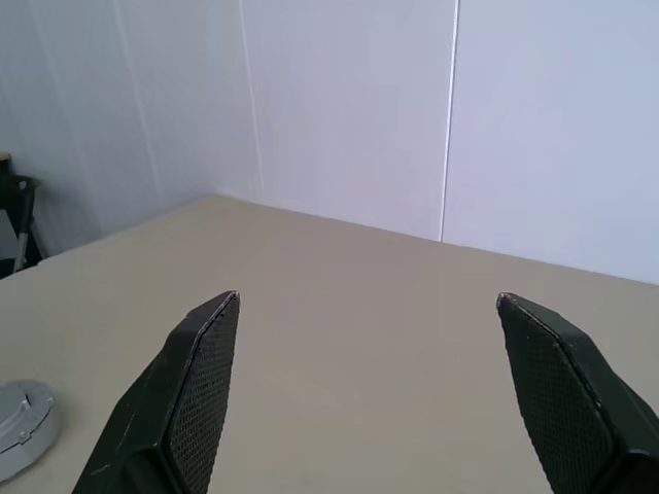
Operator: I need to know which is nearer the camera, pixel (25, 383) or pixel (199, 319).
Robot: Pixel (199, 319).
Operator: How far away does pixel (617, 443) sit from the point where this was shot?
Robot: Roughly 62 mm.
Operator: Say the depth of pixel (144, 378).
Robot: Roughly 72 mm.
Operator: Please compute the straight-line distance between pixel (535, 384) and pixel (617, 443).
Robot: Roughly 23 mm.
